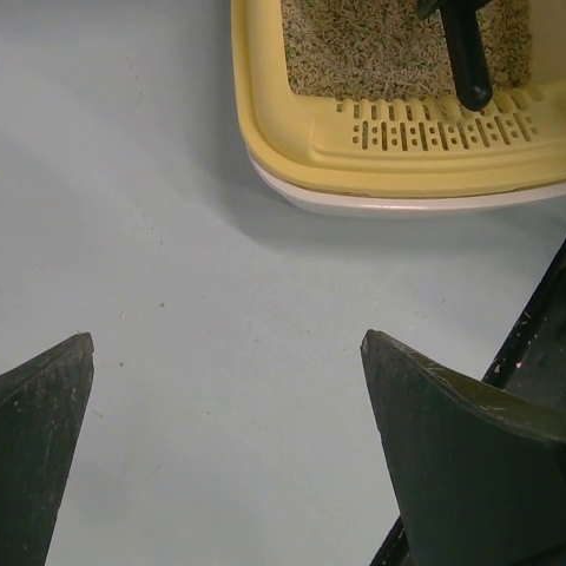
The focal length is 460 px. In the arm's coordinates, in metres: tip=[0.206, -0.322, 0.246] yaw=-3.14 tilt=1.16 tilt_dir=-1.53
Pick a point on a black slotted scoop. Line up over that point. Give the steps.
Black slotted scoop: at (472, 79)
Spot straight below the gripper: (258, 386)
Error right in the picture ≈ 0.143 m
Error up in the picture ≈ 0.180 m
Picture right, in the arm's axes = (cos(yaw), sin(yaw)) = (cos(-3.14), sin(-3.14)) = (-1.000, -0.002)
Picture up, in the arm's axes = (-sin(yaw), cos(yaw)) = (0.002, -1.000)
Move = error right × picture right + error up × picture up = 0.143 × (-1.000, -0.002) + 0.180 × (0.002, -1.000) = (-0.143, -0.180) m
New position = tip + move = (0.206, -0.322) + (-0.143, -0.180) = (0.063, -0.502) m
Length of the move = √((-0.143)² + (-0.180)²) = 0.230 m
Lined up before the move (within 0.02 m)? 0.230 ≥ 0.02, so no
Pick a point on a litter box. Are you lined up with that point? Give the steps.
Litter box: at (346, 156)
Spot straight below the gripper: (258, 386)
Error right in the picture ≈ 0.065 m
Error up in the picture ≈ 0.144 m
Picture right, in the arm's axes = (cos(yaw), sin(yaw)) = (cos(-3.14), sin(-3.14)) = (-1.000, -0.002)
Picture up, in the arm's axes = (-sin(yaw), cos(yaw)) = (0.002, -1.000)
Move = error right × picture right + error up × picture up = 0.065 × (-1.000, -0.002) + 0.144 × (0.002, -1.000) = (-0.065, -0.144) m
New position = tip + move = (0.206, -0.322) + (-0.065, -0.144) = (0.141, -0.466) m
Length of the move = √((-0.065)² + (-0.144)²) = 0.158 m
Lined up (within 0.02 m)? 0.158 ≥ 0.02, so no
